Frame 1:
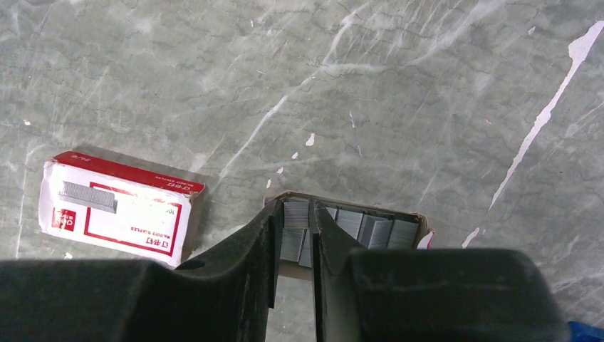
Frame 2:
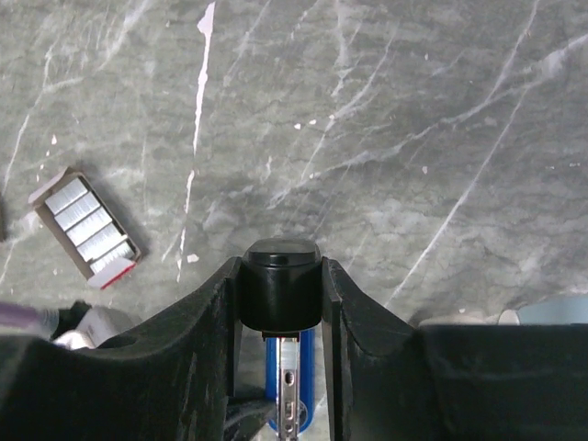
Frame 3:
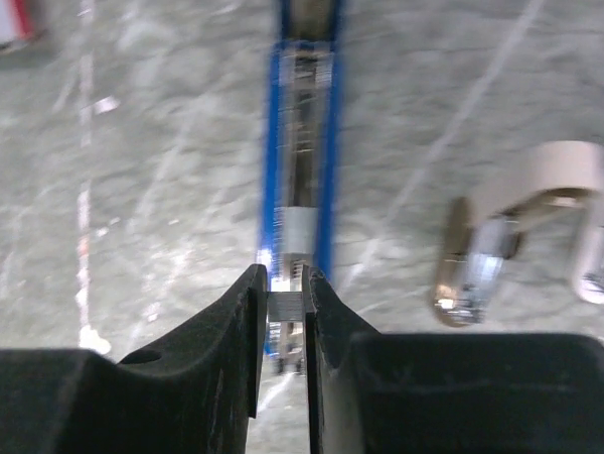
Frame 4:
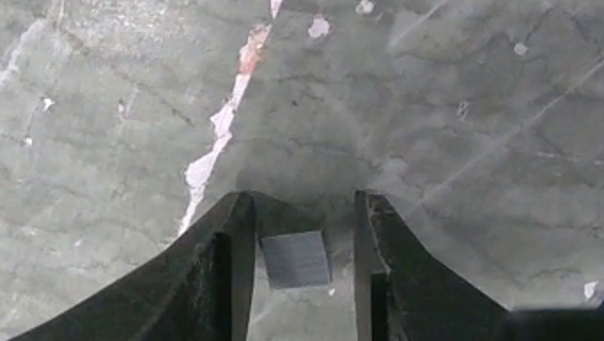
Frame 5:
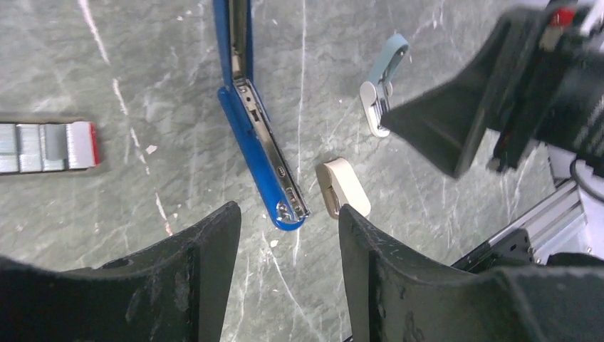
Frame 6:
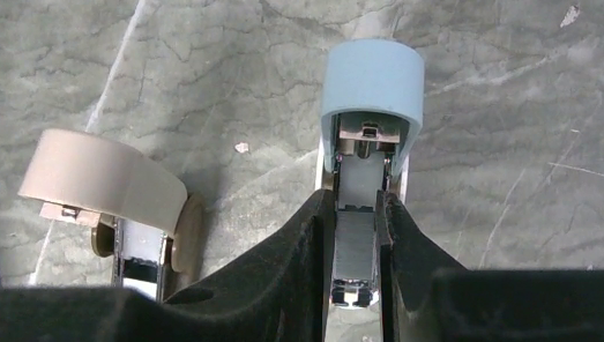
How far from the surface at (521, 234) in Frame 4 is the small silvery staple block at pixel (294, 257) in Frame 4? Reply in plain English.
That's roughly 46 mm.

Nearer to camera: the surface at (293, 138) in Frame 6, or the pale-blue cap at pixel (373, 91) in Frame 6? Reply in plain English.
The pale-blue cap at pixel (373, 91) in Frame 6 is closer to the camera.

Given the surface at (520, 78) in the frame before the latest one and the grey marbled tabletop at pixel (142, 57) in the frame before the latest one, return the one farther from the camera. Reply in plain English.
The grey marbled tabletop at pixel (142, 57) in the frame before the latest one is the more distant one.

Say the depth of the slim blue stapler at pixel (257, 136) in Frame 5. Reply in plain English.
Somewhere near 276 mm.

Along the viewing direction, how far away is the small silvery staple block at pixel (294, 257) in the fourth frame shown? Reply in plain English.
I'd say 159 mm.

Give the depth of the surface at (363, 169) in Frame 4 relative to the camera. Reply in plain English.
The depth is 149 mm.

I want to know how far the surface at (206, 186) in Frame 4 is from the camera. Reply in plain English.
It's roughly 152 mm from the lens.

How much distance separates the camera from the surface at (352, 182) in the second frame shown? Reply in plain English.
I'd estimate 281 mm.

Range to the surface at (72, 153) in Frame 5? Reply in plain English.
Close to 226 mm.

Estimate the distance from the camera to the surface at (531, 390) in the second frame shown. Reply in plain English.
I'd estimate 30 mm.

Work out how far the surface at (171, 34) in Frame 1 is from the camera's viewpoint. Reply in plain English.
Approximately 141 mm.

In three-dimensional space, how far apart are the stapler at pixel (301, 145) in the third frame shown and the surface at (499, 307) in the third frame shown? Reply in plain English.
Straight line: 135 mm.

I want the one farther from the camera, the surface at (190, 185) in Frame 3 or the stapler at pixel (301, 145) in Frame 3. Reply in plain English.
The surface at (190, 185) in Frame 3 is deeper.

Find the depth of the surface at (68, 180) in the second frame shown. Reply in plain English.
Somewhere near 281 mm.

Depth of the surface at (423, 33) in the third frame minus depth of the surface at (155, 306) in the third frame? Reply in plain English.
Depth difference is -37 mm.

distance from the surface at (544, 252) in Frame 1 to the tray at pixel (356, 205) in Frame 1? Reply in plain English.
It comes to 109 mm.

